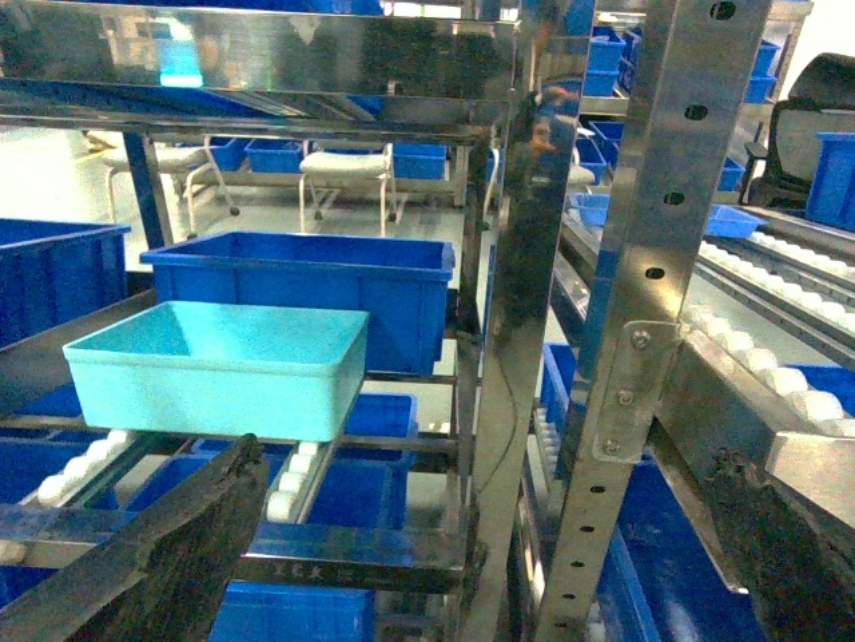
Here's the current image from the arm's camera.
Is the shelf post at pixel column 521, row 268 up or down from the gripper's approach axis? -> down
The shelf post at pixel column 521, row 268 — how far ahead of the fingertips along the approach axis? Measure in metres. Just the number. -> 0.228
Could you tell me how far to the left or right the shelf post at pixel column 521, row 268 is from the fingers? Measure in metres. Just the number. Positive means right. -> +0.039
